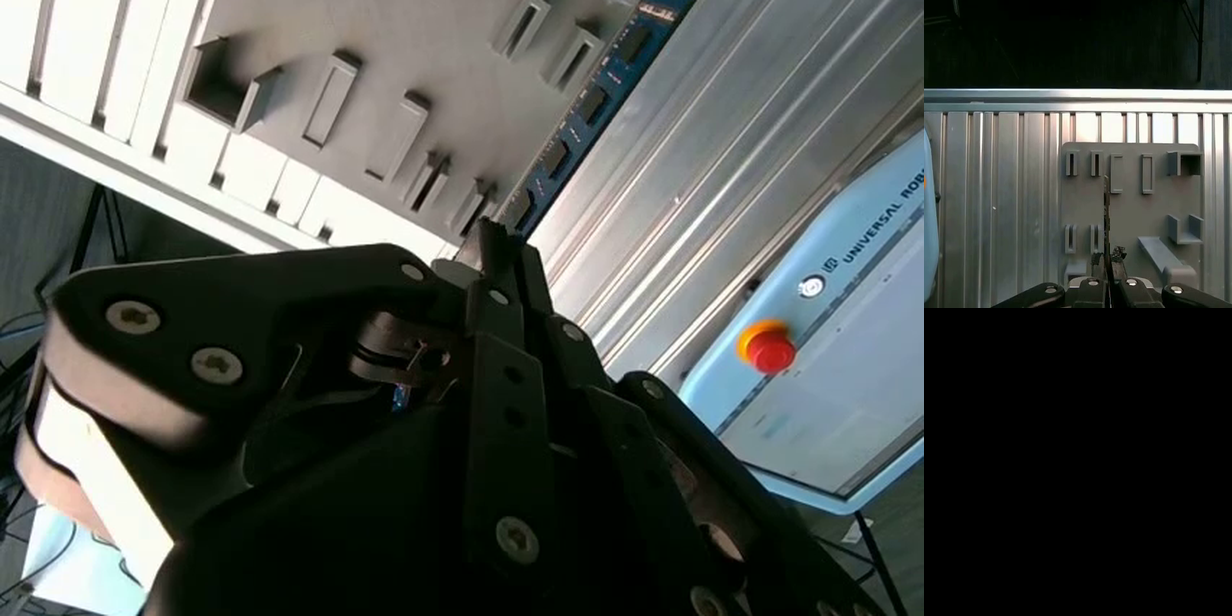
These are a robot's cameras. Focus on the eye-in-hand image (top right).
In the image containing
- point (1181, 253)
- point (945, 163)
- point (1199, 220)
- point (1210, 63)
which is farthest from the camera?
point (1210, 63)

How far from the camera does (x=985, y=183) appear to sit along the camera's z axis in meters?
0.393

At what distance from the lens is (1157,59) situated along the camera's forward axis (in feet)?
3.922

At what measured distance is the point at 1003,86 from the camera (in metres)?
1.224

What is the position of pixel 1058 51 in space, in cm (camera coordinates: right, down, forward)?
(-9.2, -48.8, 122.1)

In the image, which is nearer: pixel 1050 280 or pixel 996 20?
pixel 1050 280

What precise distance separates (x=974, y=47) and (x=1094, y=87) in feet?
1.995

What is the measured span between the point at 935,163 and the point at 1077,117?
0.747 feet

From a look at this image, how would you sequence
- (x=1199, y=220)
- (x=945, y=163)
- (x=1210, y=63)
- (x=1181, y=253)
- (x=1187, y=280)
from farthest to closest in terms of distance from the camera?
(x=1210, y=63) → (x=945, y=163) → (x=1181, y=253) → (x=1199, y=220) → (x=1187, y=280)

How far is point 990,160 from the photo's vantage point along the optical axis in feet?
1.296

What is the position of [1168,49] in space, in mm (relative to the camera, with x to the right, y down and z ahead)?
(434, -499, 1196)

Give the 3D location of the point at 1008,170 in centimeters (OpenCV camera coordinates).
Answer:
(-10.6, 2.6, 39.3)

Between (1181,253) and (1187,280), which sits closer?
(1187,280)

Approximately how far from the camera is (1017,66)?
4.019 feet

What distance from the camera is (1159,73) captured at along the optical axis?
3.903 feet

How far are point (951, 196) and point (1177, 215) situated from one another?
344 mm

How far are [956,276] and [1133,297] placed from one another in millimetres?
385

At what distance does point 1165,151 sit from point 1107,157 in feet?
0.289

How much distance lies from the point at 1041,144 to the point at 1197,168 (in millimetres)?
231

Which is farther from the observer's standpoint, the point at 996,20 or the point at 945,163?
the point at 996,20

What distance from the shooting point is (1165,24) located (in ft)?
3.960

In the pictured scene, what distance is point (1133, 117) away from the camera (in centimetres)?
39.0

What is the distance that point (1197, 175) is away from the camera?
1.232ft
